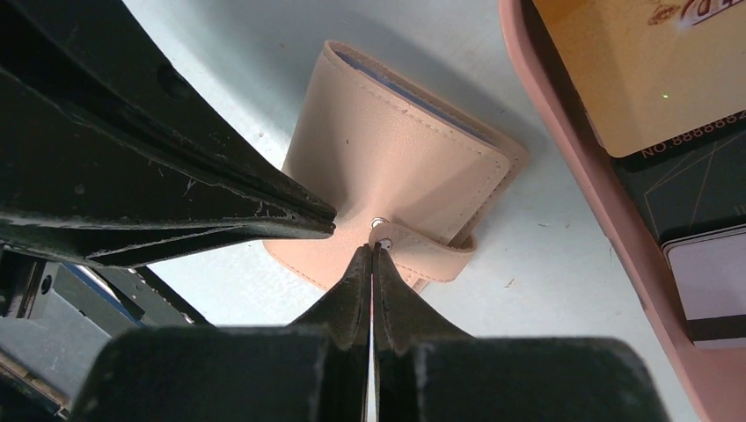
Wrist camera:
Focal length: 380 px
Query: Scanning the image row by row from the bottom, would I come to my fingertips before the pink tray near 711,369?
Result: no
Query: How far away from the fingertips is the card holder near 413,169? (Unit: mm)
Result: 39 millimeters
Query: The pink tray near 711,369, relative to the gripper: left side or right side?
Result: right
